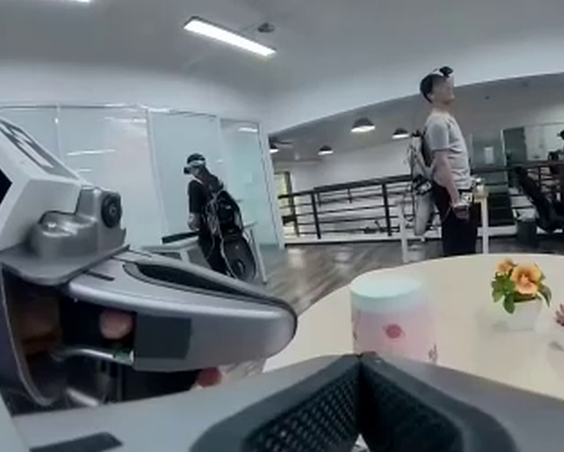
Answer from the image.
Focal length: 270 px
[request] Estimate the camera's range to the point at x=146, y=150. (Unit: feet)
[reply] 11.0 ft
[request] Estimate the camera's range to the point at x=503, y=242. (Unit: feet)
[reply] 8.5 ft
[request] Estimate the camera's range to the point at x=514, y=227. (Unit: feet)
[reply] 8.8 ft
